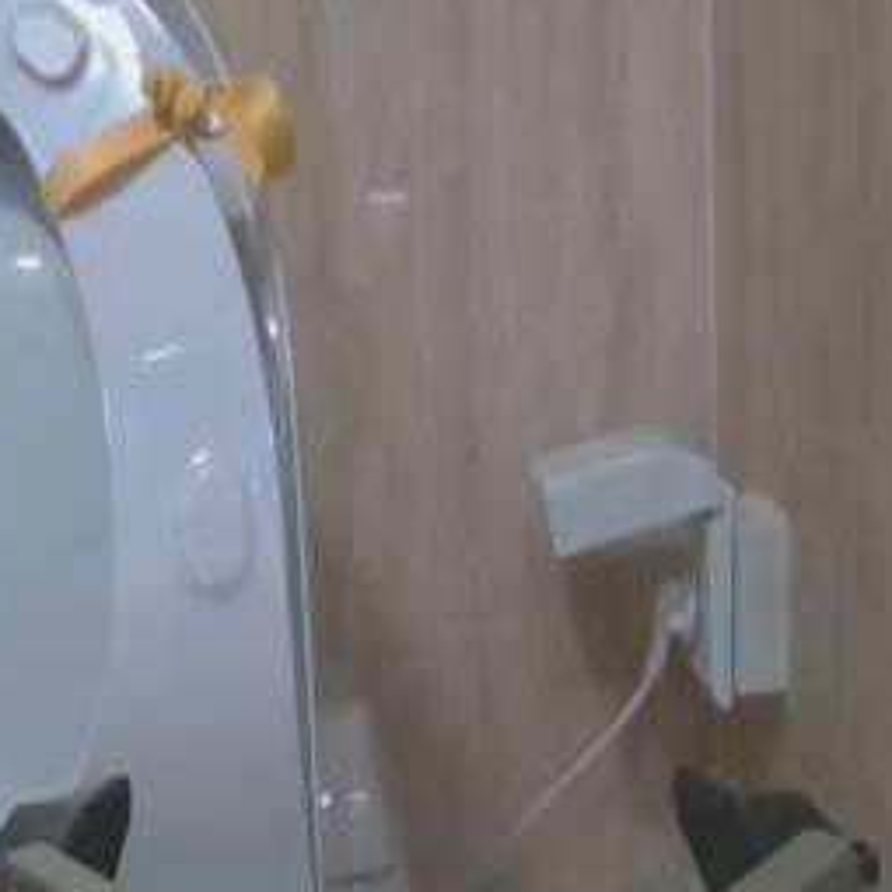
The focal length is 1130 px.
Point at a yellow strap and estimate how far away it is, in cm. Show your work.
Location: (187, 110)
Endpoints: (67, 151), (288, 116)
Span in the image = sqrt((288 - 67)^2 + (151 - 116)^2) = 224 px
Actual span ≈ 10.7 cm
Distance = focal length * actual span / span in the image = 1130 * 10.7 / 224 = 54.0 cm
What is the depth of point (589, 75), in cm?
79.4
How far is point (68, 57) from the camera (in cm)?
55.0
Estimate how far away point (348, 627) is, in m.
0.813
